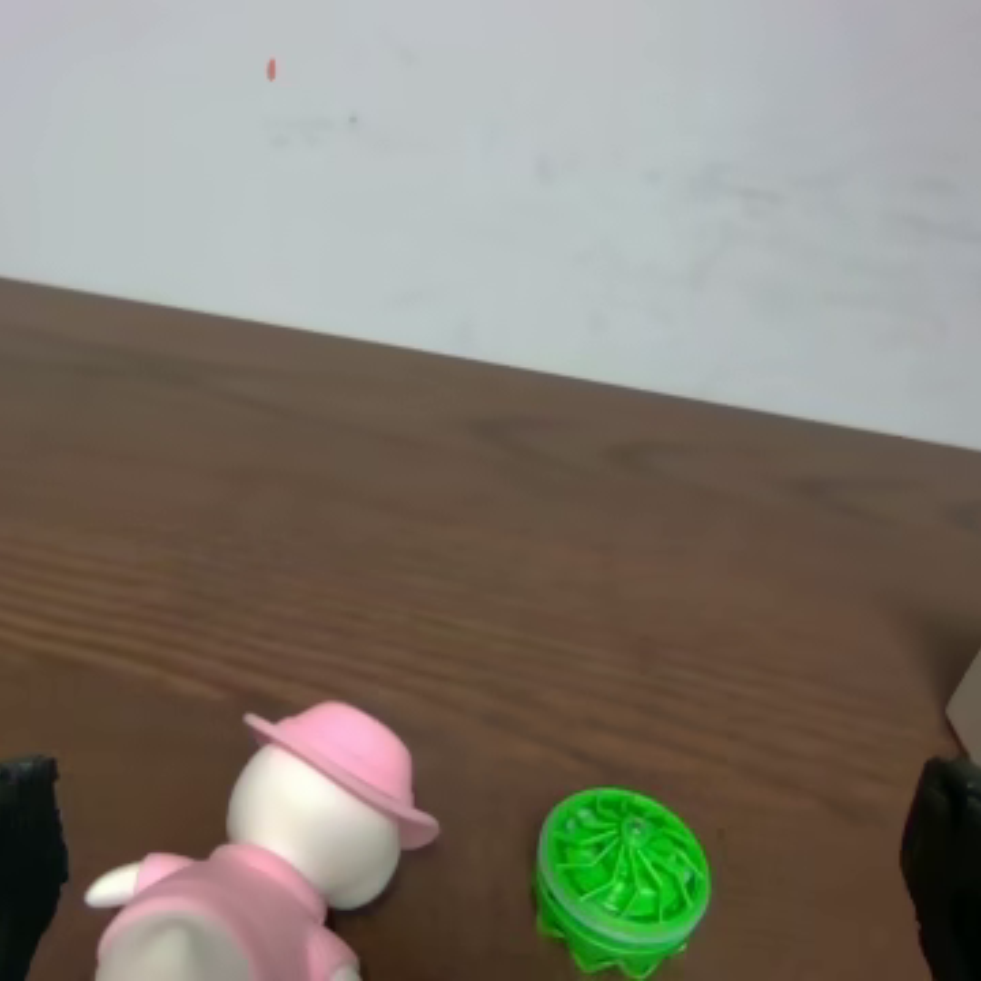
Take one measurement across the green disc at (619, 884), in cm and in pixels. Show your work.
True size: about 5.1 cm
Edge pixels: (535, 884), (709, 884)
Size in the image = 709 - 535 = 174 px
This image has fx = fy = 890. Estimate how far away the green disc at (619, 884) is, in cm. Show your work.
Depth = focal length * true size / size in the image = 890 * 5.1 / 174 = 26.1 cm
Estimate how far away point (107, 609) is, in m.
0.356
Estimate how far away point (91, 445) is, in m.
0.456
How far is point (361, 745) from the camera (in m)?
0.249
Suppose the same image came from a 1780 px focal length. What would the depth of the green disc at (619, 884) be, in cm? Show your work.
Depth = focal length * true size / size in the image = 1780 * 5.1 / 174 = 52.2 cm
